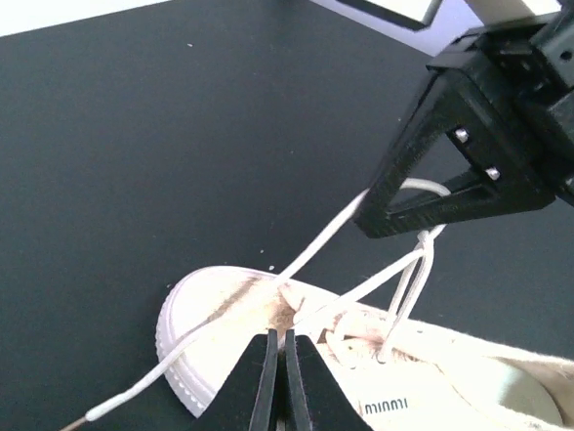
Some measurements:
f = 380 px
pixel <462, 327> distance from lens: 30 centimeters
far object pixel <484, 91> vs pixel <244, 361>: pixel <484, 91>
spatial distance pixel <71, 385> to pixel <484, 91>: 26 centimeters
